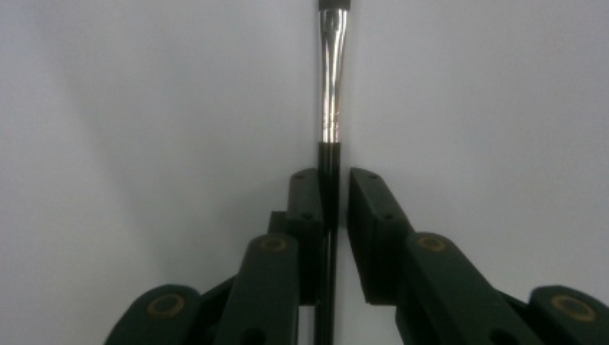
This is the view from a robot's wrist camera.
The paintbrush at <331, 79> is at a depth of 0.10 m.
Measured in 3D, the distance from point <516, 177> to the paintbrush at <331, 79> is 0.08 m.
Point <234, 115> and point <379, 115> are 0.05 m apart.
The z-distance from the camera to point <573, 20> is 0.10 m.
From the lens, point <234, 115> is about 0.11 m away.
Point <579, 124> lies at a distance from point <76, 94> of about 0.18 m.
